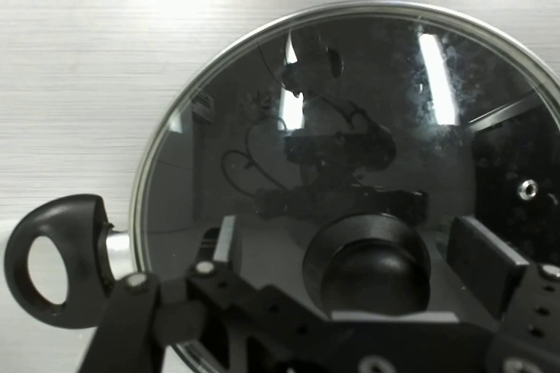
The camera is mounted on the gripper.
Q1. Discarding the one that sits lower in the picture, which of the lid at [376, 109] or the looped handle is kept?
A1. the lid

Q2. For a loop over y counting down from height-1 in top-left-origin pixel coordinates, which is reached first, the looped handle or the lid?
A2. the looped handle

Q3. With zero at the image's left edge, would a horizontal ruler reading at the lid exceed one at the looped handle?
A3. yes

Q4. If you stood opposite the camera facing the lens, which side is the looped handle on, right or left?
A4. right

